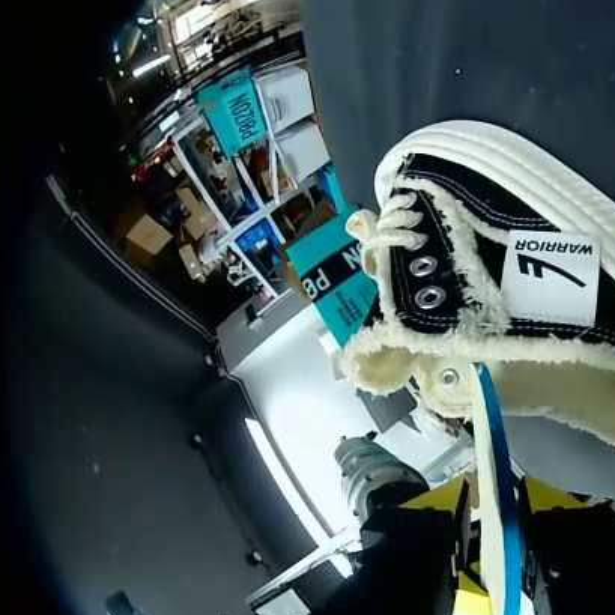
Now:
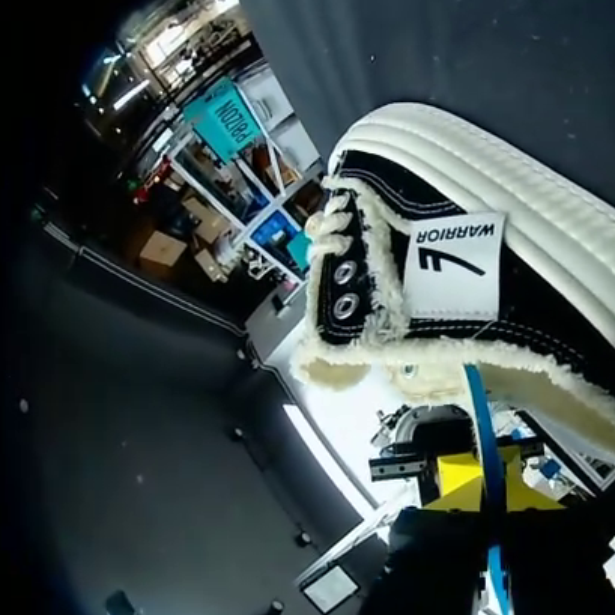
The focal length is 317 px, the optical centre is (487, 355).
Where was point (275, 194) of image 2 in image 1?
[267, 201]
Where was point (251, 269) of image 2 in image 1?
[230, 274]
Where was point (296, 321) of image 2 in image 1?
[268, 333]
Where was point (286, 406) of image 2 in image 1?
[247, 420]
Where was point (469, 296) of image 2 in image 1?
[566, 304]
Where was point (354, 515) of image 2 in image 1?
[308, 540]
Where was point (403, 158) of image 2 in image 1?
[490, 172]
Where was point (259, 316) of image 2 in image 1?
[231, 324]
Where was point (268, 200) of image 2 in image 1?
[258, 206]
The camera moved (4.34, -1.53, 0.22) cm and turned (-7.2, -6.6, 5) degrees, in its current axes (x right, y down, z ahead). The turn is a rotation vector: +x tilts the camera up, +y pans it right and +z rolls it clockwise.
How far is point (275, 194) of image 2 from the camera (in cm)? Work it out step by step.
In image 1: (267, 201)
Lens distortion: too large to triangulate
Depth ≈ 184.3 cm
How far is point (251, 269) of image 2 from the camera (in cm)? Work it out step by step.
In image 1: (230, 274)
Lens distortion: too large to triangulate
Depth ≈ 224.2 cm
